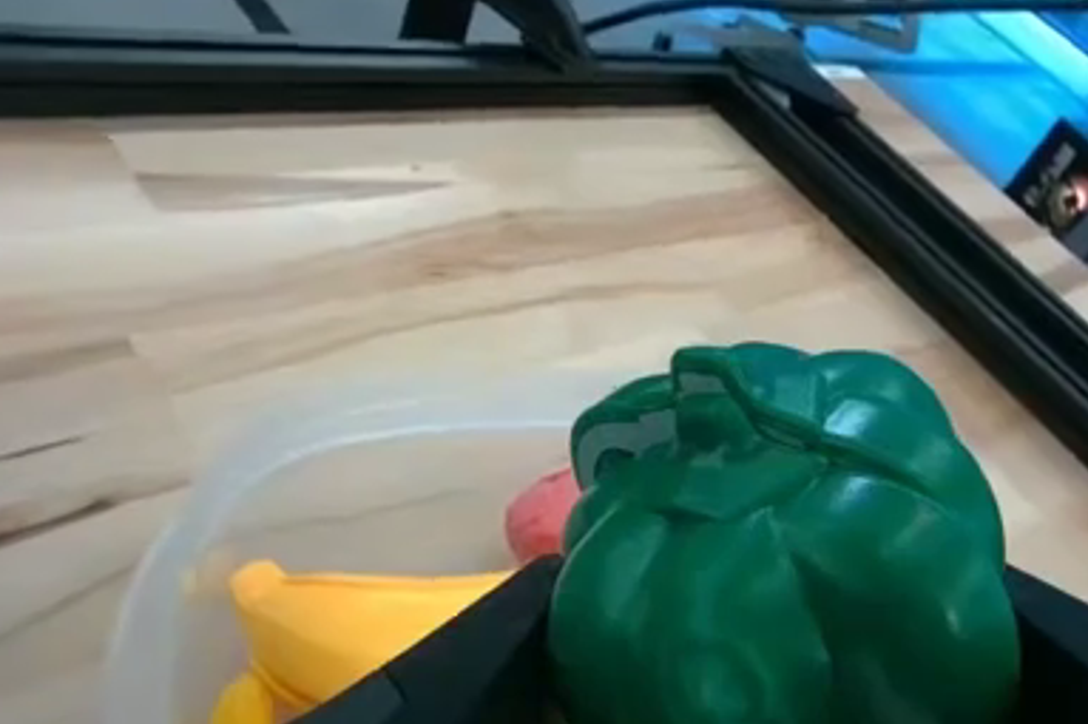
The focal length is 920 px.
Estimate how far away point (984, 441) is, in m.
0.39
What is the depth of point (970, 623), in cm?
7.9
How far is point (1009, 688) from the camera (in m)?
0.08
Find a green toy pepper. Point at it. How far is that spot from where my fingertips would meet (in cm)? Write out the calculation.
Where the fingertips would meet: at (755, 594), depth: about 11.0 cm
Green toy pepper: at (785, 620), depth: about 8.0 cm
Forward = object depth - fingertip depth = 8.0 - 11.0 = -3.0 cm
Right of the fingertips: about 0.0 cm
Down from the fingertips: about -0.3 cm
Distance = sqrt(forward^2 + right^2 + down^2) = sqrt((-3.0)^2 + 0.0^2 + (-0.3)^2) = 3.0 cm
